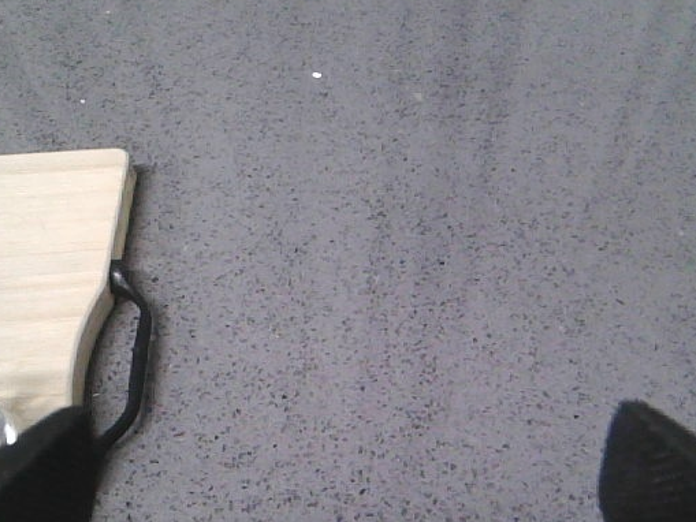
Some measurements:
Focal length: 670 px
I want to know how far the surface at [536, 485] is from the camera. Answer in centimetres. 27
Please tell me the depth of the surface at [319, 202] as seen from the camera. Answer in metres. 0.38
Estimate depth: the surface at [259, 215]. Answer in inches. 15
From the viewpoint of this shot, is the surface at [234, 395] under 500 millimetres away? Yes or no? yes
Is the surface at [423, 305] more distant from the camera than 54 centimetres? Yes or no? no
